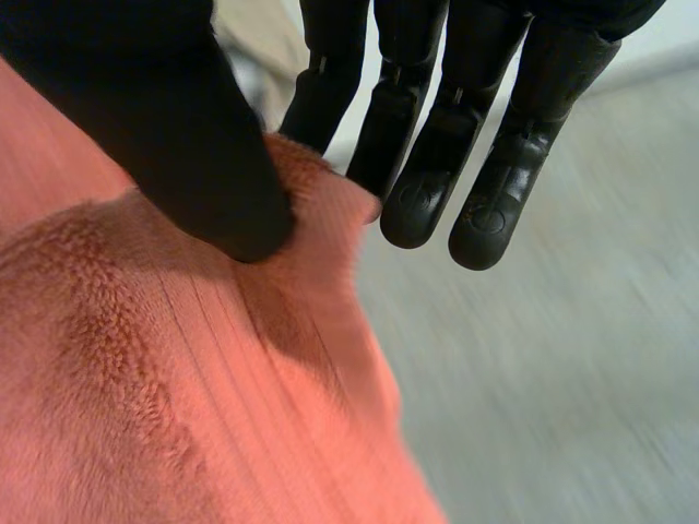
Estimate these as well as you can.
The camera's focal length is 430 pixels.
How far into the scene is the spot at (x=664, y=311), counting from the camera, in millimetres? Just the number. 578
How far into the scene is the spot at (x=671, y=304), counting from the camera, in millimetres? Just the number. 580
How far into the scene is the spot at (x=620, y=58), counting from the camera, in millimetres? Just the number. 804
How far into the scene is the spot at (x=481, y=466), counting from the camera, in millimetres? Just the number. 547
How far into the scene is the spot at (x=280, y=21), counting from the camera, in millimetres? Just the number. 568
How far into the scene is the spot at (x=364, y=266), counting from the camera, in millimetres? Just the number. 750
